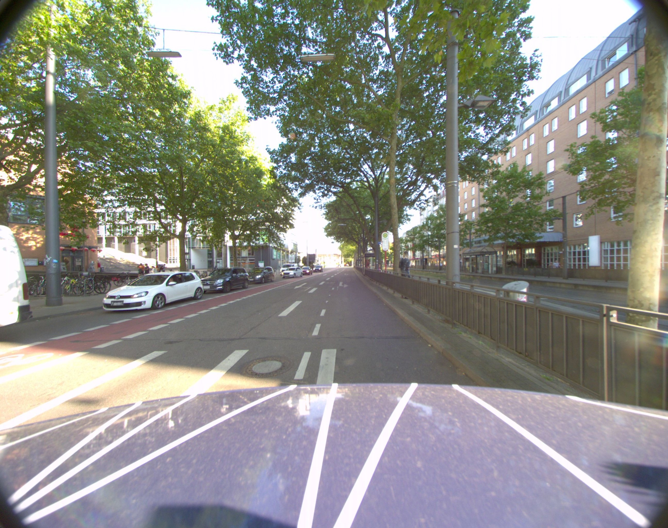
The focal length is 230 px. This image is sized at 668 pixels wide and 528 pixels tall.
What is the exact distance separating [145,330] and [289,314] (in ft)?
13.3

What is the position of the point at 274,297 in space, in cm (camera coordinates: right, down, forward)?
(-331, 166, 1281)

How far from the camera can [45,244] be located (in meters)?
9.10

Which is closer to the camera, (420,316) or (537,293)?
(420,316)

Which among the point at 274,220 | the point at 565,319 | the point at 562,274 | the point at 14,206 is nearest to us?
the point at 565,319

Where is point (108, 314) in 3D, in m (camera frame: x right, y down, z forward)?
(-8.05, 1.68, 8.30)

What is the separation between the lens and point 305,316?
7.67 metres

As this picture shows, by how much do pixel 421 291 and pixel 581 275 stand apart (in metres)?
18.1

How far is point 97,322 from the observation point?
766 cm

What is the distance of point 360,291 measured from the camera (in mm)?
14122

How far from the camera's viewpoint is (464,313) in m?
4.38

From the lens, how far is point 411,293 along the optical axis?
25.4 feet

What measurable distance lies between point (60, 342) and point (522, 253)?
50.2m

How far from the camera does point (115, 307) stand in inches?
324

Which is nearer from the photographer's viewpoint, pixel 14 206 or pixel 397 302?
pixel 397 302

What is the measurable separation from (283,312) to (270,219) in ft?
74.7

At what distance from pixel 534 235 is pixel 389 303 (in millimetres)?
21073

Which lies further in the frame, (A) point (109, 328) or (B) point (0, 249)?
(A) point (109, 328)

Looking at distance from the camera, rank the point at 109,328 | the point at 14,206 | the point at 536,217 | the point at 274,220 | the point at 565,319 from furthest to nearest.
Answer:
1. the point at 274,220
2. the point at 536,217
3. the point at 14,206
4. the point at 109,328
5. the point at 565,319

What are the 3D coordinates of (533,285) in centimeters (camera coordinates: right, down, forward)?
(1407, 137, 1668)

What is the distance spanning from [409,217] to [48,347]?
152 ft

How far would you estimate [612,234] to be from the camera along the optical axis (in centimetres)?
2557

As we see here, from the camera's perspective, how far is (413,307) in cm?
768
